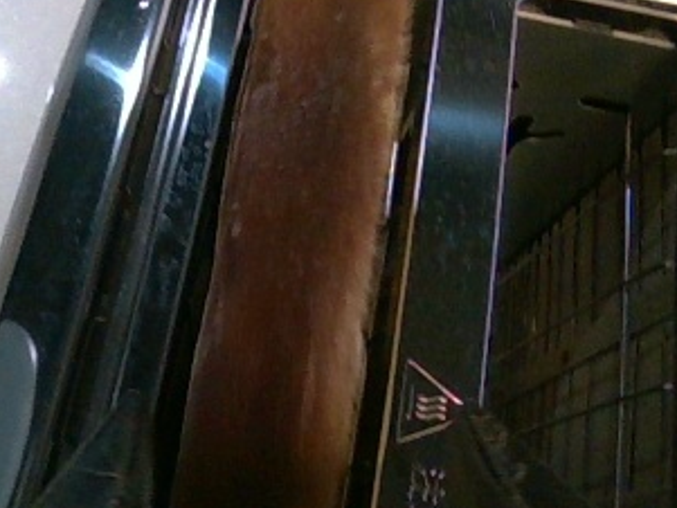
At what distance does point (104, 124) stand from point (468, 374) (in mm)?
77

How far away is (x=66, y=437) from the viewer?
0.454 ft

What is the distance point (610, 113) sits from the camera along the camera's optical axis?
216 mm

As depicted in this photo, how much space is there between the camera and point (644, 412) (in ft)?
0.577

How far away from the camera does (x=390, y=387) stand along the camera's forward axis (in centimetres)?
14.8

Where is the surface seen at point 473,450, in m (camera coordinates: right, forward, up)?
(0.015, 0.102, -0.022)

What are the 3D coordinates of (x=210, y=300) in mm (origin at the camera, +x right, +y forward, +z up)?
(-21, 143, -7)

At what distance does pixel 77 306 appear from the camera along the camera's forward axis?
0.144 meters

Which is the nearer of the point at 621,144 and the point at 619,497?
the point at 619,497

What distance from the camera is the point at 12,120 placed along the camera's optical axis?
35.7 centimetres

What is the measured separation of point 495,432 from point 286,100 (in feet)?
0.251

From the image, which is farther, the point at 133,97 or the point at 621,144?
the point at 621,144

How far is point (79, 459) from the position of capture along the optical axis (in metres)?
0.084

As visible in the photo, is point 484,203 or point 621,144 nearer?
point 484,203

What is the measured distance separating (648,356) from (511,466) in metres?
0.096

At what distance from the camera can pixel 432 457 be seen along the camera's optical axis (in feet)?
0.474

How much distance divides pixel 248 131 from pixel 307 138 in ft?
0.033

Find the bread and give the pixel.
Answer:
(289, 329)
